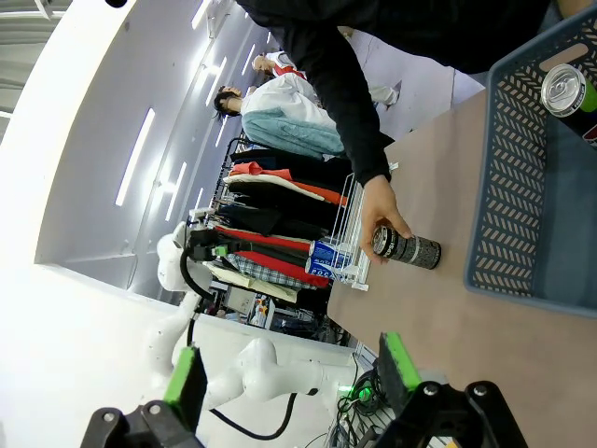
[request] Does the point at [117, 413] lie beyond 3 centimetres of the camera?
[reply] yes
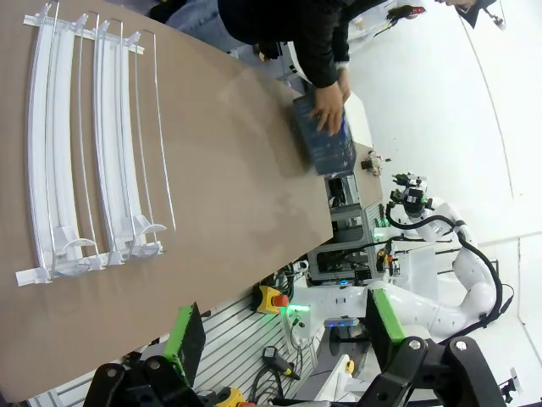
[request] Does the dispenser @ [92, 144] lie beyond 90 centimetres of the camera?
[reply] no
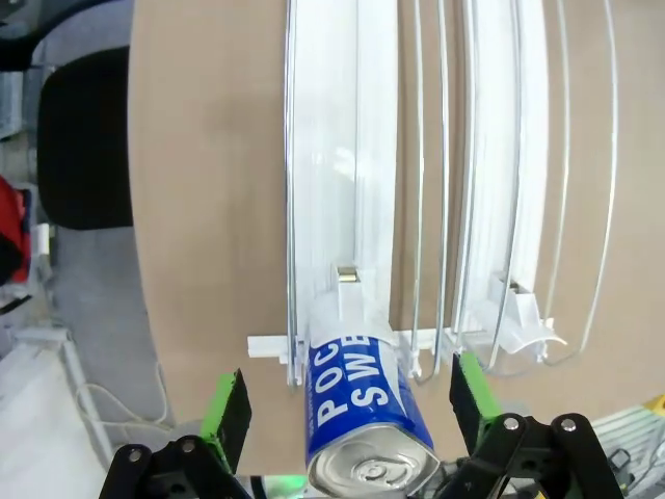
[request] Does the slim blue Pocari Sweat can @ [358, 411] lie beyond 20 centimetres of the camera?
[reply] no
